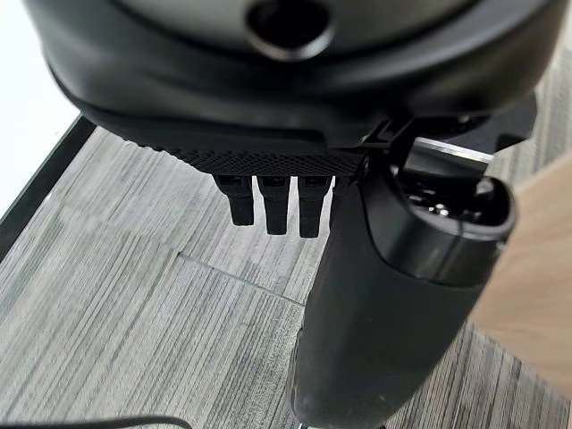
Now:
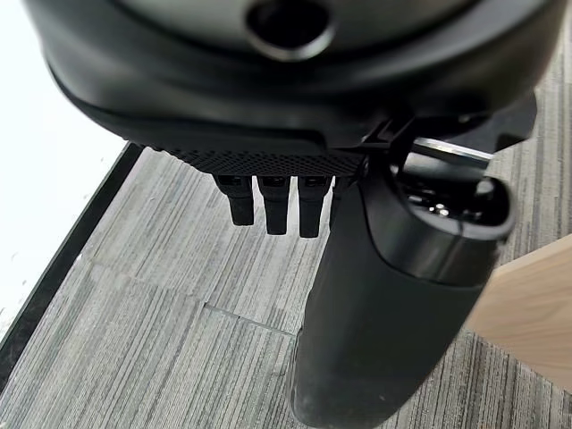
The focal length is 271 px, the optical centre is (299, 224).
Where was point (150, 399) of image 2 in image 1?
[117, 339]
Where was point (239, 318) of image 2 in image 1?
[213, 269]
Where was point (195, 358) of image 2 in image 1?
[165, 304]
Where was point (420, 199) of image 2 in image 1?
on the gripper
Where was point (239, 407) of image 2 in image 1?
[206, 352]
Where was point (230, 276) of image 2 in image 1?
[206, 228]
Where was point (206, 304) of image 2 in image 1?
[179, 253]
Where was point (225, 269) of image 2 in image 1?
[202, 221]
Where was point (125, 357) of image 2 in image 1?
[93, 297]
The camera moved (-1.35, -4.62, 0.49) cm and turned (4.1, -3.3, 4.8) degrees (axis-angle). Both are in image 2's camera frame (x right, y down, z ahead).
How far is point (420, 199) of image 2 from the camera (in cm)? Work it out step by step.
Same point in image 1: it moves with the camera, so can't triangulate
Depth by eye ≈ 6.1 cm
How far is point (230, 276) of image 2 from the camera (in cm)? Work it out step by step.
Same point in image 1: (206, 228)
Lens distortion: small
Without the rotation = (206, 228) rotated by (-4.1, 3.3, -4.8) degrees = (224, 254)
Parallax in y = 254 − 276 = -22 px
Pixels from centre = 254 − 224 = 30 px
Depth = (focal length × move down − pixels from centre × move ahead) / parallax = (271 × (-4.62) − 30 × 0.49) / (-22) = (-1252.02 − 14.7) / (-22) = -1266.72 / (-22) = 57.6 cm
